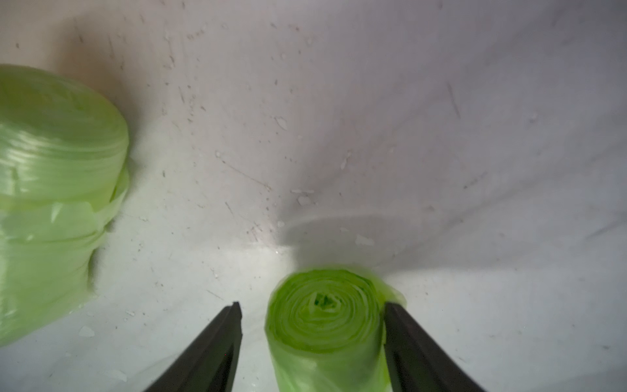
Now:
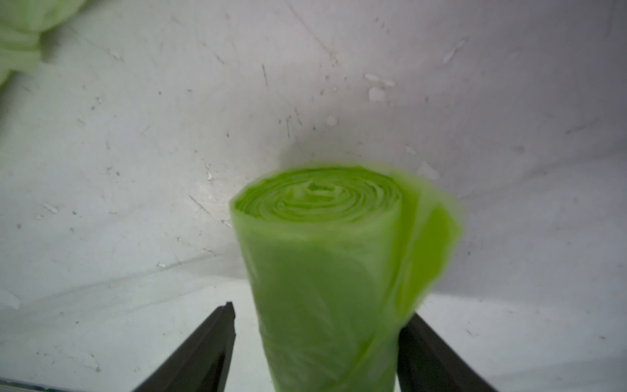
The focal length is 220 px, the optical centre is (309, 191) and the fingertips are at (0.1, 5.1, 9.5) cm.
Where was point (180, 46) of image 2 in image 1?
[175, 204]
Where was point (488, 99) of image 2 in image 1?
[387, 182]
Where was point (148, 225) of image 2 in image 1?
[187, 313]
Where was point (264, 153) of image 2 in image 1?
[244, 254]
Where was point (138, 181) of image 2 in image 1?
[174, 287]
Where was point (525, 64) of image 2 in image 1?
[403, 152]
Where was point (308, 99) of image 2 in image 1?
[260, 214]
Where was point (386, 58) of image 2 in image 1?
[301, 177]
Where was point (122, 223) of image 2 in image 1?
[172, 315]
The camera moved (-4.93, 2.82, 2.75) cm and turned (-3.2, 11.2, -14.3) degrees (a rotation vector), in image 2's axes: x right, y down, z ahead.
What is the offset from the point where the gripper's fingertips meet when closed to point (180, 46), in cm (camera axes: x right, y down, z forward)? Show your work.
Same point in image 1: (175, 204)
Lens distortion: small, but non-square pixels can throw off triangulation
Estimated depth ≈ 7.9 cm
Right of the camera ≈ -4.7 cm
Down from the camera ≈ -4.9 cm
From the fingertips = (right, down, depth) - fingertips = (-4.7, -4.9, 7.9) - (0.1, 5.1, 9.5) = (-4.8, -10.0, -1.6) cm
Between the fingers? no
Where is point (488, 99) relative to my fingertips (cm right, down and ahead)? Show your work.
Same point in image 1: (387, 182)
Lens distortion: small
Without the rotation = (387, 182) rotated by (3.2, -11.2, 14.3) degrees = (343, 184)
Disparity in x = 343 - 488 = -145 px
Pixels from centre = 343 - 309 = 34 px
Depth = (focal length * move right - pixels from centre * move ahead) / disparity = (220 * (-4.93) - 34 * 2.75) / (-145) = (-1084.6 - 93.5) / (-145) = -1178.1 / (-145) = 8.1 cm
Right of the camera ≈ 6.6 cm
Down from the camera ≈ -3.1 cm
From the fingertips = (right, down, depth) - fingertips = (6.6, -3.1, 8.1) - (0.1, 5.1, 9.5) = (6.5, -8.2, -1.4) cm
Between the fingers? no
